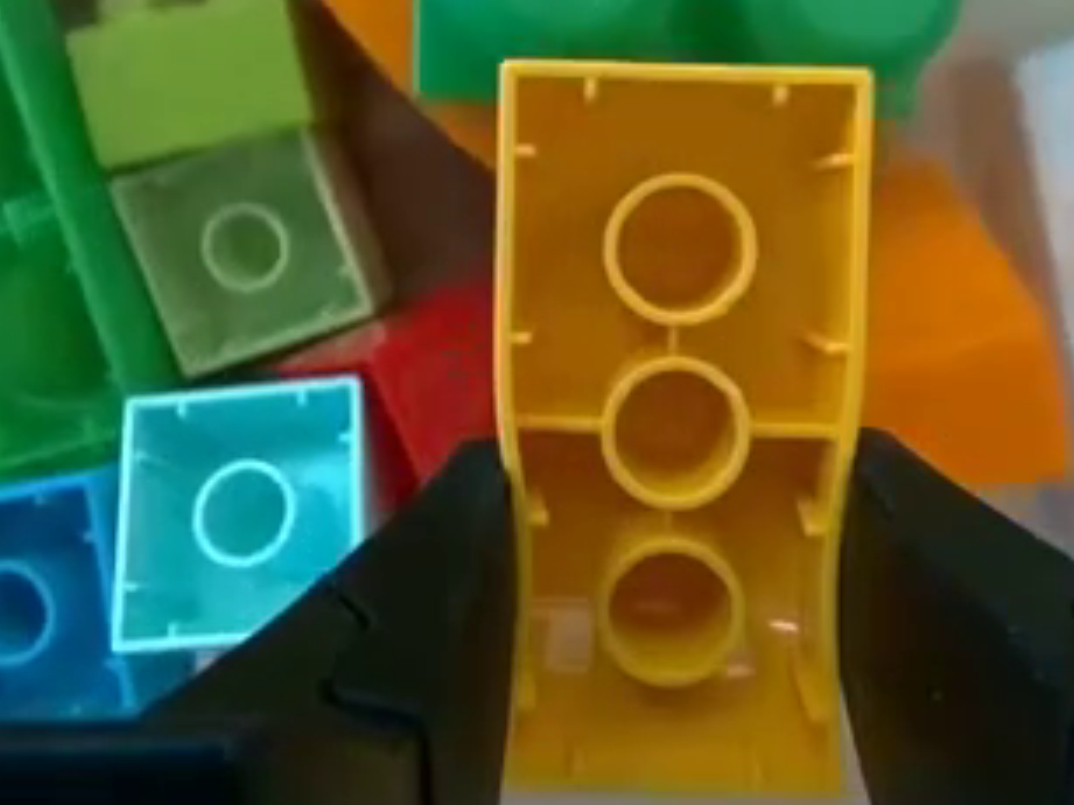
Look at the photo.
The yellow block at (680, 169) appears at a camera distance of 10.0 cm.
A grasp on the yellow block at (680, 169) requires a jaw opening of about 3.0 cm.
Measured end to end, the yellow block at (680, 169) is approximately 6.3 cm.
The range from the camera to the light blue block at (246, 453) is 14.8 cm.
